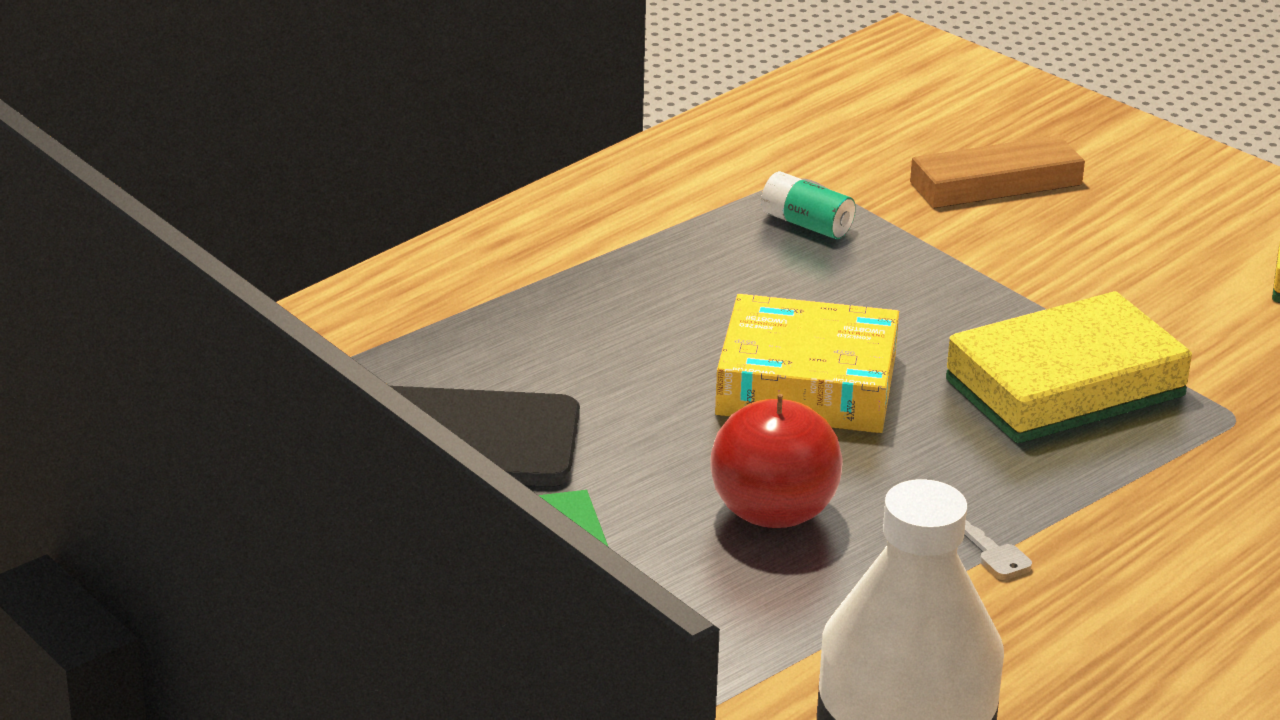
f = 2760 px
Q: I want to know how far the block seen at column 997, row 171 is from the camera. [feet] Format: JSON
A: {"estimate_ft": 5.4}
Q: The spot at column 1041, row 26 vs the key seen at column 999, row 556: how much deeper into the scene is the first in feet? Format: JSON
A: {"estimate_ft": 6.4}
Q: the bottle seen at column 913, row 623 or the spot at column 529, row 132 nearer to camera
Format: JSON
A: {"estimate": "bottle seen at column 913, row 623"}
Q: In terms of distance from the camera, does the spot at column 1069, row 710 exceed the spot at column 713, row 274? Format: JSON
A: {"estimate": false}
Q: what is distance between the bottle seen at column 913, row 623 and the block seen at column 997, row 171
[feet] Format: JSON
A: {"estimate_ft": 2.2}
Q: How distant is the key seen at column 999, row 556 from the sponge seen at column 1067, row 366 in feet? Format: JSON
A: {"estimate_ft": 0.5}
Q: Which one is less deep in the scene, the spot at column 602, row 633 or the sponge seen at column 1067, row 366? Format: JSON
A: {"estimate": "spot at column 602, row 633"}
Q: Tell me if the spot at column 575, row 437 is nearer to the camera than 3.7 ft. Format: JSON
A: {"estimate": false}
